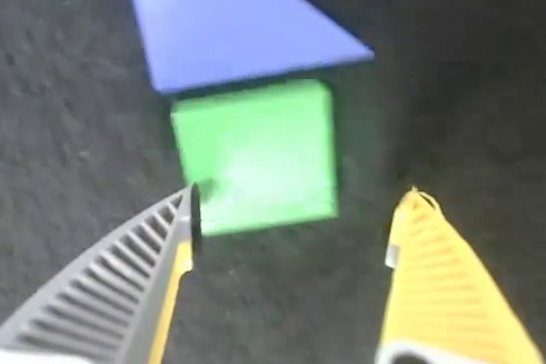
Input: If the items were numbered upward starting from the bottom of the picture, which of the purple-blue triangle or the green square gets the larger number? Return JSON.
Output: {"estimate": "the purple-blue triangle"}
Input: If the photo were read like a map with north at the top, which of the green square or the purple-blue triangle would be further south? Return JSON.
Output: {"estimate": "the green square"}
